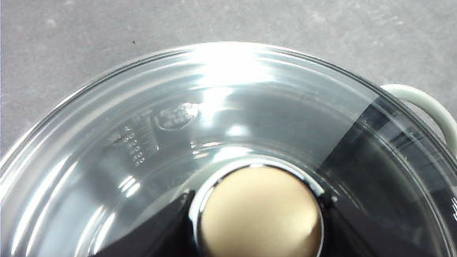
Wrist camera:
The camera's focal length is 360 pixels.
the lid at column 119, row 137 left/right from fingers - left 8.0 centimeters
the lid at column 119, row 137 forward distance from tips along the gripper's axis - 7.7 centimeters
finger-to-knob at column 260, row 227 gap - 2.4 centimeters
